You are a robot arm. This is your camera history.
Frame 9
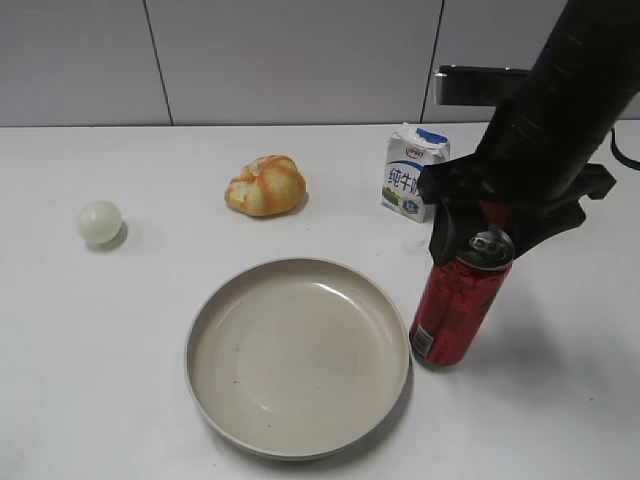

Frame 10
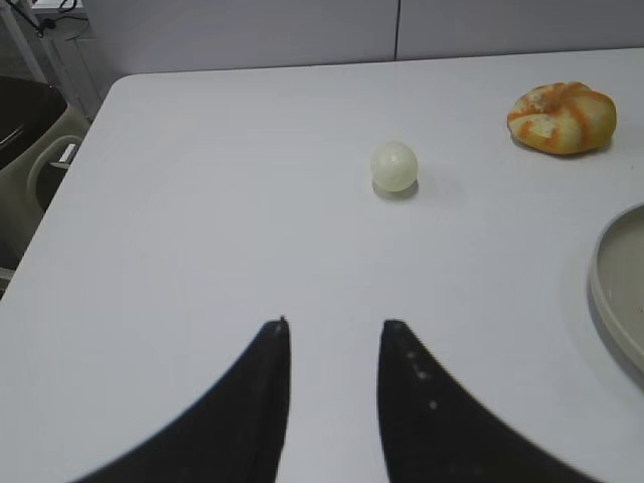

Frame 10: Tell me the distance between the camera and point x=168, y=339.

14.9 in

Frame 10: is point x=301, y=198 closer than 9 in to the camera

no

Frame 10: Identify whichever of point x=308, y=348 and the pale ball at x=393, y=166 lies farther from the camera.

the pale ball at x=393, y=166

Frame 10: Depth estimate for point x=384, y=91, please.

23.4 in

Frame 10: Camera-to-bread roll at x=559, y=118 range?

18.7 in

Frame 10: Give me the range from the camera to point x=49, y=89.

32.7 in

